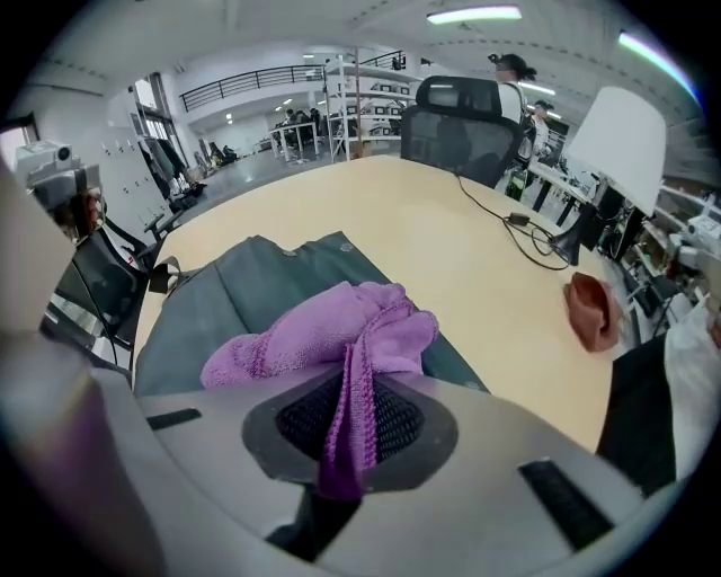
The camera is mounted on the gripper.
Depth to the cloth @ [321, 338], please. 0.105m.
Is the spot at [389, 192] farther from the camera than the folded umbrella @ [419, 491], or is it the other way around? I don't see a folded umbrella.
i need the depth for the spot at [375, 267] 0.220m.
Work out how far the spot at [439, 203] is from the spot at [492, 278]. 0.238m.
